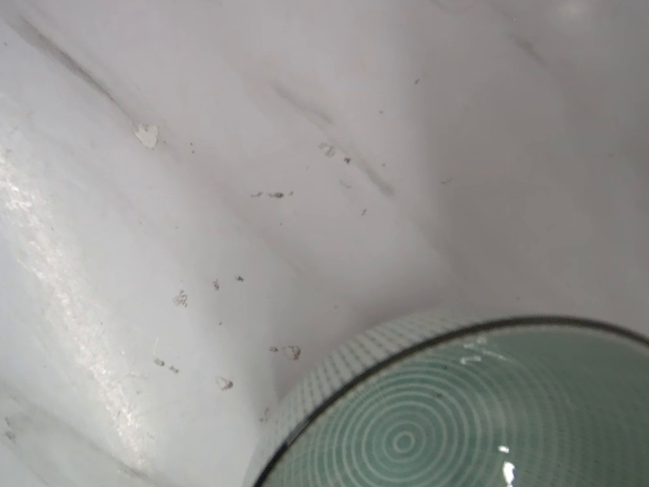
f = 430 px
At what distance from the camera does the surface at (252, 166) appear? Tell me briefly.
Maybe 0.124 m.
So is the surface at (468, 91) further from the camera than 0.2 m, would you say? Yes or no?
No.
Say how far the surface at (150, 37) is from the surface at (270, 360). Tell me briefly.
Just about 0.094 m.
